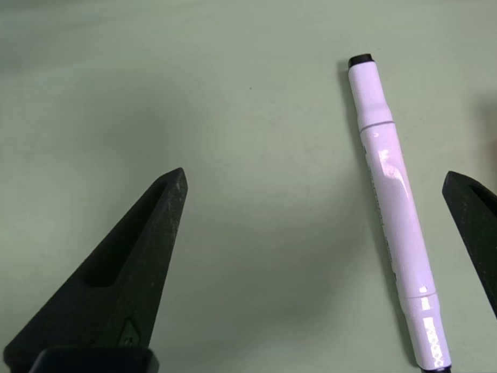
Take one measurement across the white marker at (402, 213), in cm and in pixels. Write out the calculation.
True span ≈ 1.6 cm
Endpoints: (381, 218), (416, 210)
Span in pixels = √((416 − 381)² + (218 − 210)²) = 36 px
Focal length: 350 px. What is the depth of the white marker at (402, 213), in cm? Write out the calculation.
Distance = focal length × true span / span in pixels = 350 × 1.6 / 36 = 15.6 cm
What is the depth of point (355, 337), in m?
0.164
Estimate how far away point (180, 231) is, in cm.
17.2
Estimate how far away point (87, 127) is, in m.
0.179
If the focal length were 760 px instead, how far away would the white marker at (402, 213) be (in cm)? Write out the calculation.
Distance = focal length × true span / span in pixels = 760 × 1.6 / 36 = 33.8 cm
